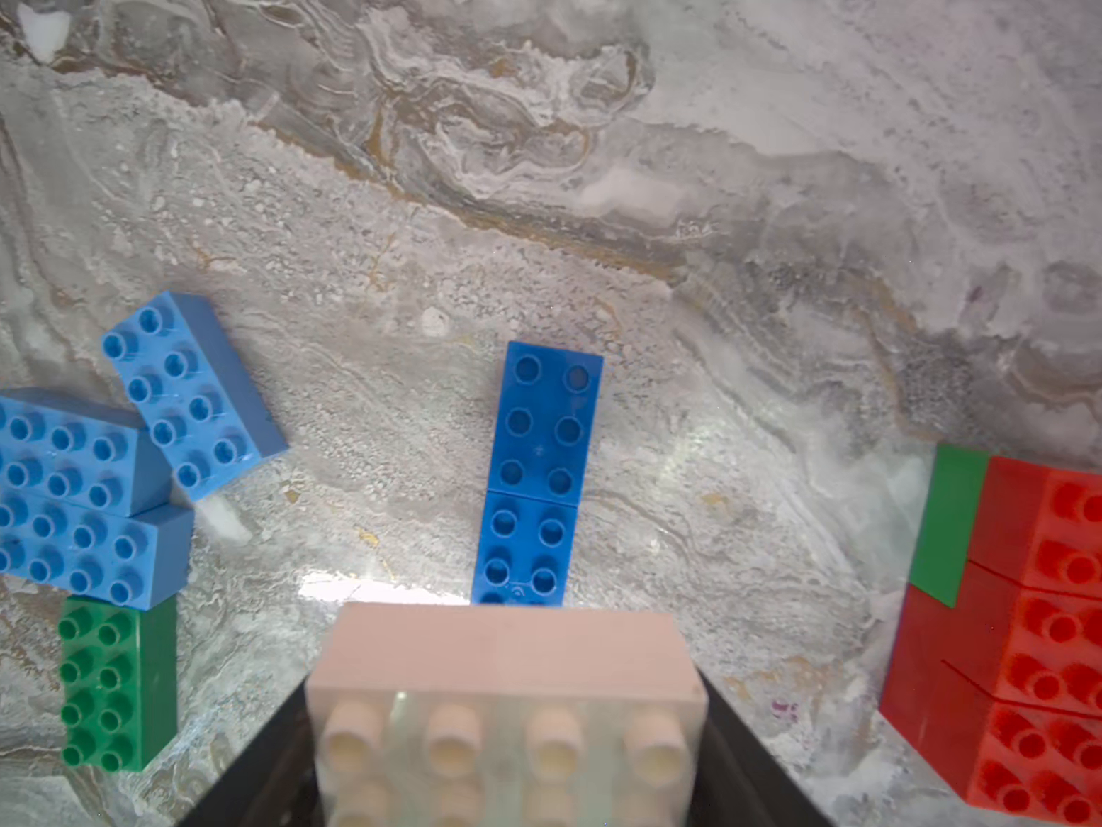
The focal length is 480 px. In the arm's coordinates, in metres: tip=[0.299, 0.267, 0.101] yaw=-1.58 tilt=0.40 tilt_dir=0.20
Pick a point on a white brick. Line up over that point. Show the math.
White brick: at (505, 708)
Going straight down, the gripper lands at: (501, 689)
Offset right in the picture ≈ 0.003 m
Offset up in the picture ≈ 0.015 m (measured in the arm's xy plane; from this camera angle, the point appears below the landing spot)
Picture right, in the arm's axes = (cos(yaw), sin(yaw)) = (cos(-1.58), sin(-1.58)) = (-0.009, -1.000)
Picture up, in the arm's axes = (-sin(yaw), cos(yaw)) = (1.000, -0.009)
Move = offset right × picture right + offset up × picture up = 0.003 × (-0.009, -1.000) + 0.015 × (1.000, -0.009) = (0.015, -0.003) m
Target = tip + move = (0.299, 0.267) + (0.015, -0.003) = (0.314, 0.264) m
Distance to move = √(0.015² + (-0.003)²) = 0.015 m
Lined up already (within 0.02 m)? 0.015 < 0.02, so yes
